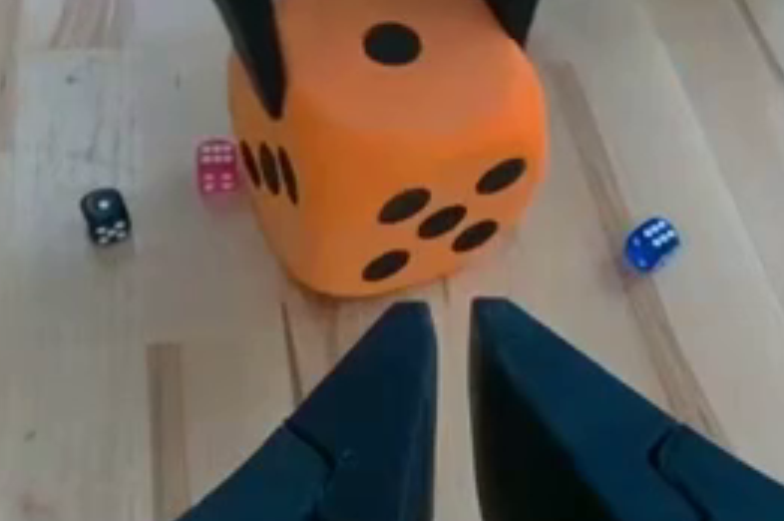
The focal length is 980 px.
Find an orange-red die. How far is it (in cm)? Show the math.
Position in the image: (393, 169)
Opposite edges: (244, 157), (538, 84)
Apparent size = √((538 − 244)² + (157 − 84)²) = 303 px
True size ≈ 9.0 cm
Distance = focal length × true size / apparent size = 980 × 9.0 / 303 = 29.1 cm
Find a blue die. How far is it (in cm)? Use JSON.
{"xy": [653, 244], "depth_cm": 34.0}
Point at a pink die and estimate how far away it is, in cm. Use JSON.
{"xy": [219, 181], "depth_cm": 34.5}
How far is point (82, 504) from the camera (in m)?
0.28
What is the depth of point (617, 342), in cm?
32.9
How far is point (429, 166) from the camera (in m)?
0.27
